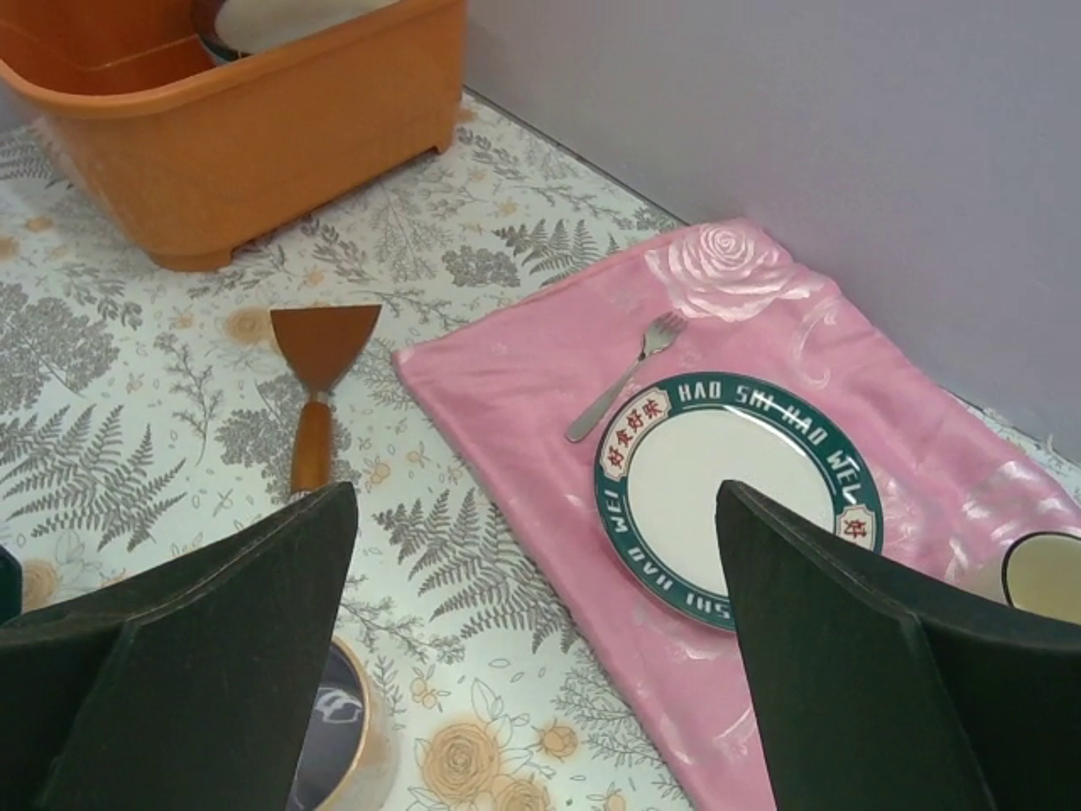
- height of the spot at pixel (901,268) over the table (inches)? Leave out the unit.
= 2.4
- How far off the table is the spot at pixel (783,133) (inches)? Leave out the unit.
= 4.4
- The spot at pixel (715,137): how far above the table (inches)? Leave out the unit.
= 3.1
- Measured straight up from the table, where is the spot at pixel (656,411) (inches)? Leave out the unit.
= 0.6
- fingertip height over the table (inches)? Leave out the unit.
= 11.2
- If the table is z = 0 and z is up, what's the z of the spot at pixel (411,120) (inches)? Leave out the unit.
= 2.3
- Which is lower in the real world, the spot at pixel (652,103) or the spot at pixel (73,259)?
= spot at pixel (73,259)
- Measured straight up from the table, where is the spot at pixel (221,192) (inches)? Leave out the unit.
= 3.0
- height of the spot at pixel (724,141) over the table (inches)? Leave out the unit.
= 3.2
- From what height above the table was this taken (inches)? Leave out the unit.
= 16.4
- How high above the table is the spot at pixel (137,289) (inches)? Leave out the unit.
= 0.0
